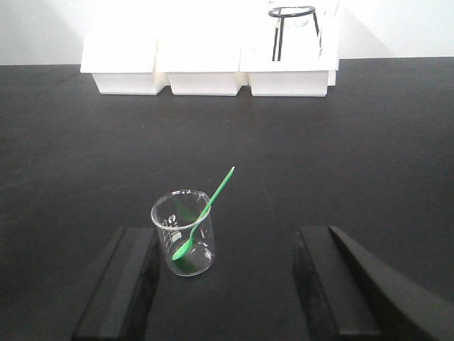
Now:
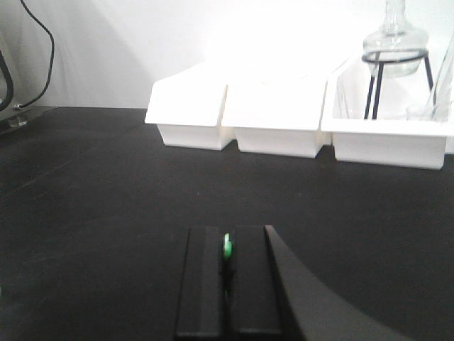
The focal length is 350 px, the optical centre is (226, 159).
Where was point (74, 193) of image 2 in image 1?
[23, 137]
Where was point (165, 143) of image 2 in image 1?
[101, 91]
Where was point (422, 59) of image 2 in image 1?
[311, 14]
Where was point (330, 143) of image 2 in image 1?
[247, 84]
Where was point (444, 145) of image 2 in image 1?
[327, 78]
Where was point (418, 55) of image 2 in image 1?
[309, 11]
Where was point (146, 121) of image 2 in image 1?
[82, 71]
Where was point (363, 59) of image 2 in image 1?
[269, 14]
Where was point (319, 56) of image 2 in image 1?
[233, 12]
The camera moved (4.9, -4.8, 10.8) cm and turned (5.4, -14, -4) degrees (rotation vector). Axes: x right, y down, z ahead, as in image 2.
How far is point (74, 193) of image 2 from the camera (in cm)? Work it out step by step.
Match in image 1: (23, 137)
Lens distortion: small
With the camera's turn undone = (23, 137) rotated by (-5.4, 14, 4) degrees = (126, 161)
Disparity in x = 126 − 74 = 52 px
Pixels from centre = 126 − 226 = -100 px
Depth = (focal length × move right − pixels from centre × move ahead) / disparity = (350 × 4.9 − (-100) × 10.8) / 52 = (1715 − (-1080)) / 52 = 2795 / 52 = 53.8 cm
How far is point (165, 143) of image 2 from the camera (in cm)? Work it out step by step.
Match in image 1: (101, 91)
Lens distortion: small
With the camera's turn undone = (101, 91) rotated by (-5.4, 14, 4) degrees = (196, 122)
Disparity in x = 196 − 165 = 31 px
Pixels from centre = 196 − 226 = -30 px
Depth = (focal length × move right − pixels from centre × move ahead) / disparity = (350 × 4.9 − (-30) × 10.8) / 31 = (1715 − (-324)) / 31 = 2039 / 31 = 65.8 cm
